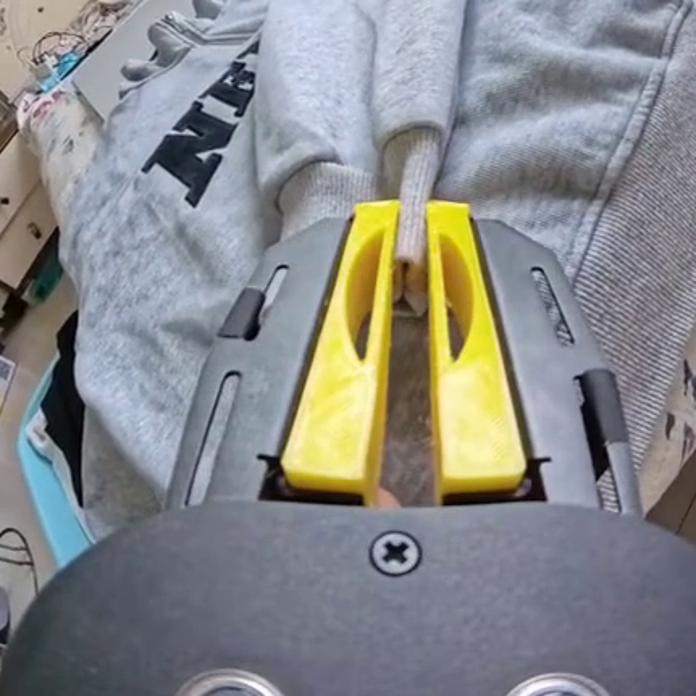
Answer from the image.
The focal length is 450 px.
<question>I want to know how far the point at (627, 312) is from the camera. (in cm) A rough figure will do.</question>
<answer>25 centimeters, roughly.</answer>
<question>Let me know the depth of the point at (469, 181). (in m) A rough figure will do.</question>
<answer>About 0.30 meters from the camera.</answer>
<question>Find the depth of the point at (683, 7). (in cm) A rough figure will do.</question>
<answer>Looks like 25 centimeters.</answer>
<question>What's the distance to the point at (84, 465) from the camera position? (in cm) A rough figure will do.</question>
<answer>That's 95 centimeters.</answer>
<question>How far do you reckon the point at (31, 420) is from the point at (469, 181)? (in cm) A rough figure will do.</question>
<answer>About 155 centimeters.</answer>
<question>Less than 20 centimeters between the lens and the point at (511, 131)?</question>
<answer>Nope.</answer>
